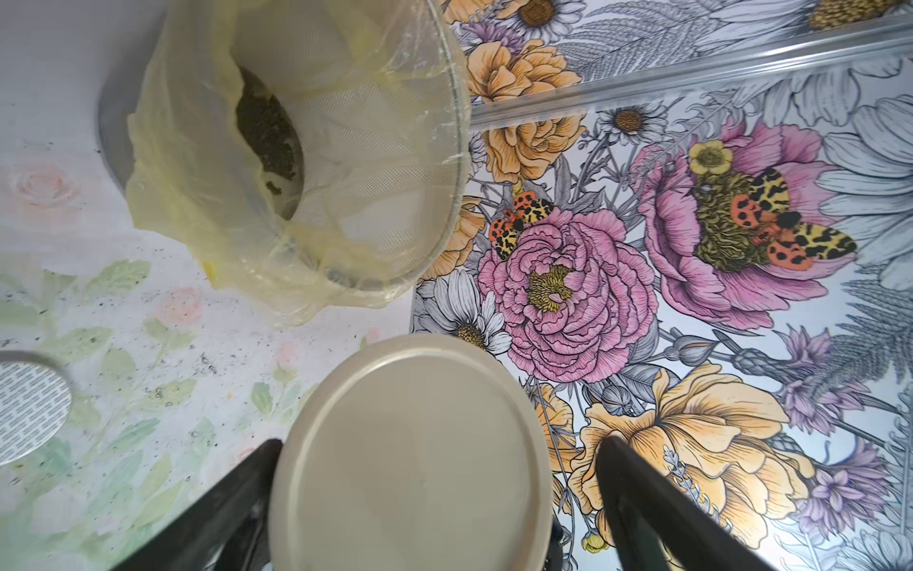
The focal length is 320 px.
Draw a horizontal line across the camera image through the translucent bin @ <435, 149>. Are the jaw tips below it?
Yes.
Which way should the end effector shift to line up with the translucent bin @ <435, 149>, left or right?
The translucent bin @ <435, 149>? left.
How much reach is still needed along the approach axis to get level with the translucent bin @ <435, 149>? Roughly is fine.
0.32 m more.
